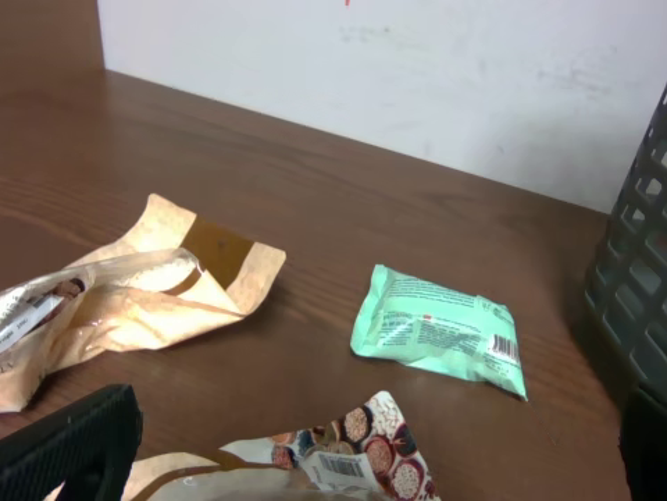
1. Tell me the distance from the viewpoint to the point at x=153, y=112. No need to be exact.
23 inches
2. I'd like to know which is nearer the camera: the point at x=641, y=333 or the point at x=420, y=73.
The point at x=641, y=333
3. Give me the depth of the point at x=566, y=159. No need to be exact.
22 inches
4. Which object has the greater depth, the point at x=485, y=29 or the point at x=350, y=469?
The point at x=485, y=29
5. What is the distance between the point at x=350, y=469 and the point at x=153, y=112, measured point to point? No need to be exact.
21 inches
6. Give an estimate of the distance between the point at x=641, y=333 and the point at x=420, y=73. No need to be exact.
16 inches
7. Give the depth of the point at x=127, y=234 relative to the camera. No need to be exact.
14 inches
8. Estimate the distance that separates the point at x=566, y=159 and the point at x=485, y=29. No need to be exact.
7 inches
